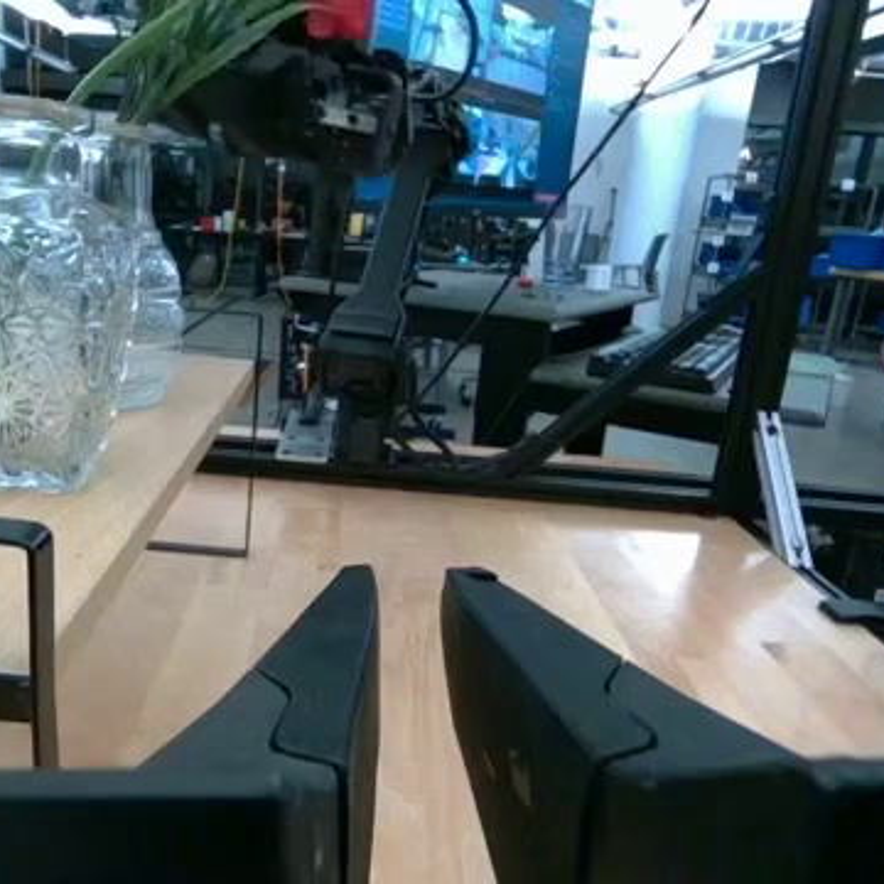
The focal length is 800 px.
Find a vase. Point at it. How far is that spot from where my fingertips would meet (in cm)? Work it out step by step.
Where the fingertips would meet: pixel (404, 589), depth ≈ 11.0 cm
Vase: pixel (11, 249), depth ≈ 24.4 cm
Ahead = object depth - fingertip depth = 24.4 - 11.0 = 13.4 cm
Right of the fingertips ≈ -10.9 cm
Down from the fingertips ≈ -8.1 cm
Total distance = sqrt(ahead^2 + right^2 + down^2) = sqrt(13.4^2 + (-10.9)^2 + (-8.1)^2) = 19.1 cm
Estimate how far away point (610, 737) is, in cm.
6.1
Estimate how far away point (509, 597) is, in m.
0.09
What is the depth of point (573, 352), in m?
1.22
